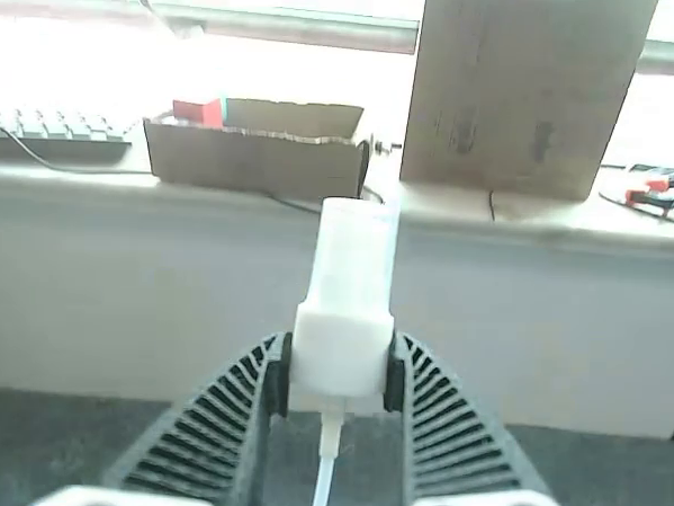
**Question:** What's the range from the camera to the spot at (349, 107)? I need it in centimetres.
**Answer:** About 49.7 centimetres

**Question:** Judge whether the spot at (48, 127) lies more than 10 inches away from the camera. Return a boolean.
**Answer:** True

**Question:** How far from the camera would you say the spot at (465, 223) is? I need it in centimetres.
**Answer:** About 43.1 centimetres

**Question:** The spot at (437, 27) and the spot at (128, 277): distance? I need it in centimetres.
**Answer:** About 36.6 centimetres

